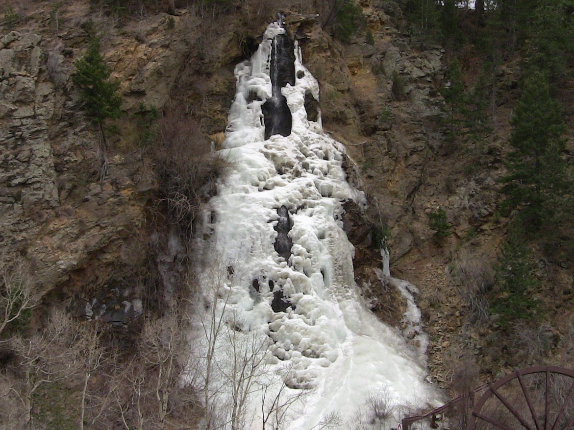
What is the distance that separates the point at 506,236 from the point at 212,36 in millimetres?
16421

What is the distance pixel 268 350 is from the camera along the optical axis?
83.8ft

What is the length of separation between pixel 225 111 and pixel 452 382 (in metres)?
15.7

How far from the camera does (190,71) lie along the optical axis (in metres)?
34.5

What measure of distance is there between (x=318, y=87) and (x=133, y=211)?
11.5 metres

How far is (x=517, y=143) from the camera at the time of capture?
1291 inches

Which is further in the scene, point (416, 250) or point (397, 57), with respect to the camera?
point (397, 57)

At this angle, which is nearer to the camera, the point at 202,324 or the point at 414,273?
the point at 202,324

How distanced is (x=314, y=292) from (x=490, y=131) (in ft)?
43.7

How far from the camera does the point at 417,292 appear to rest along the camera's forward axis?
31.0 m

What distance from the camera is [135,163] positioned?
98.7 ft

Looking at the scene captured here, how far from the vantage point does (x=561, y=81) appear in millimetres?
38625

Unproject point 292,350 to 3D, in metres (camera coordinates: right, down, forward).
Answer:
(0.19, 4.67, 25.81)

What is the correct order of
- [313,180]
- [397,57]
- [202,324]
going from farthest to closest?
1. [397,57]
2. [313,180]
3. [202,324]

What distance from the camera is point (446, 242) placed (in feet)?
108

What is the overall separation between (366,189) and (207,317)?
396 inches

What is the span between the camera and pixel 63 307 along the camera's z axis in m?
26.3

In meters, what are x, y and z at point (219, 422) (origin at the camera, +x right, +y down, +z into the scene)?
(-2.03, 6.29, 22.82)

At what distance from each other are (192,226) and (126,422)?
9455mm

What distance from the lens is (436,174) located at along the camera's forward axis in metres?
35.4

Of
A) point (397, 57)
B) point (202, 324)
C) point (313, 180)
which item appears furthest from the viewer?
point (397, 57)

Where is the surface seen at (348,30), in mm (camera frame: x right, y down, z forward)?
(3260, -9826, 40051)
